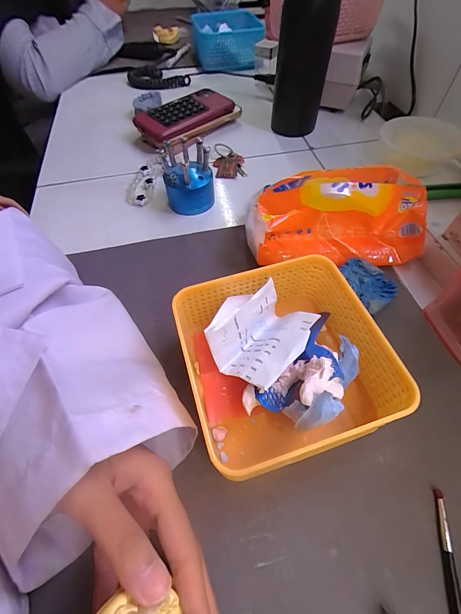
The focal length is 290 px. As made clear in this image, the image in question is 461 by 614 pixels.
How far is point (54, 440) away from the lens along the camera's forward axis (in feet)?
0.50

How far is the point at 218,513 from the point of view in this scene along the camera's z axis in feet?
0.64

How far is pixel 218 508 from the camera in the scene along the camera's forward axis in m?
0.20

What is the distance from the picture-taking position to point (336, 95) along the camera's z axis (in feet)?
1.50

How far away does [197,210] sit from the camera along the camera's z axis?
14.23 inches

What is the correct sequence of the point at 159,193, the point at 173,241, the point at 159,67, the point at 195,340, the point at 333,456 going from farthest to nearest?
1. the point at 159,67
2. the point at 159,193
3. the point at 173,241
4. the point at 195,340
5. the point at 333,456

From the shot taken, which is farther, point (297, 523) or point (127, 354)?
point (127, 354)

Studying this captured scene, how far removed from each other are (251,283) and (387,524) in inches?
7.40

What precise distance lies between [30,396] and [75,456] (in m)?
0.05

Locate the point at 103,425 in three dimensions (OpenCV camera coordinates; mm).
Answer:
(-68, 64, 158)

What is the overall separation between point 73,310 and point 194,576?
18.2cm

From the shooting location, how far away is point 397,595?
172 millimetres

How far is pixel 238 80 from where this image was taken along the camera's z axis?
1.740 feet

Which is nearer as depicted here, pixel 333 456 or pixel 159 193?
pixel 333 456

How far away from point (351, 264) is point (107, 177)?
0.34 m

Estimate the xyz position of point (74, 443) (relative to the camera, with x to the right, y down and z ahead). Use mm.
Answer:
(-77, 67, 145)

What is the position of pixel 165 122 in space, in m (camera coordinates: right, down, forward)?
(-0.097, -0.277, 0.440)

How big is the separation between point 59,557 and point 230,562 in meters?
0.10

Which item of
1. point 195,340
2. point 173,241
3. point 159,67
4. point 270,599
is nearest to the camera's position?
point 270,599

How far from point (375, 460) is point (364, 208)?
8.51 inches

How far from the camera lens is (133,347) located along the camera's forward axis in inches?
9.41

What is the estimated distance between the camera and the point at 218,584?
17.5 cm

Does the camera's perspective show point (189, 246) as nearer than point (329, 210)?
No
